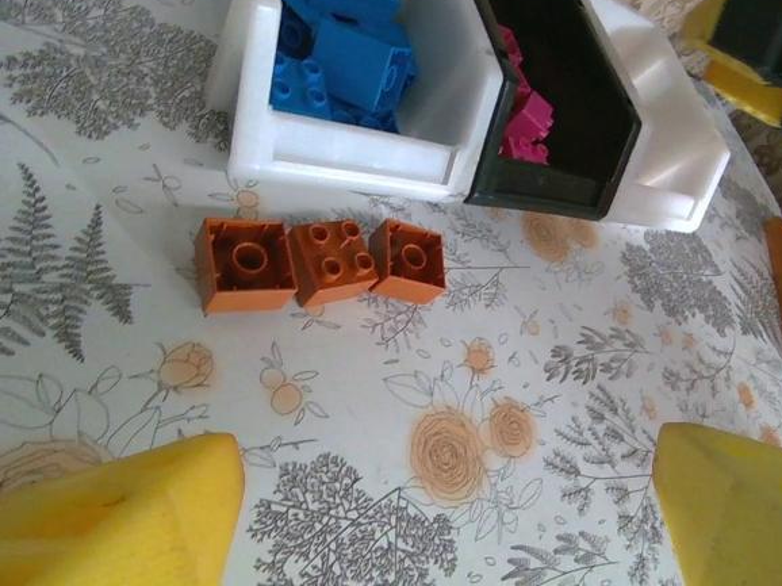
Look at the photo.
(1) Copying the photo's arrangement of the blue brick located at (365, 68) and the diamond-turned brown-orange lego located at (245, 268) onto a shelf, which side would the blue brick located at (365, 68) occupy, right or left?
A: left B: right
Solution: B
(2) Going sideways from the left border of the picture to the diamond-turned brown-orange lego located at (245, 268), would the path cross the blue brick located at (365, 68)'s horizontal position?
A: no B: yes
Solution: A
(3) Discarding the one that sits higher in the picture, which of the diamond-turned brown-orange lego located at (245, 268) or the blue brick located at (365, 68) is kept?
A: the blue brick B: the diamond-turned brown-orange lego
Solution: B
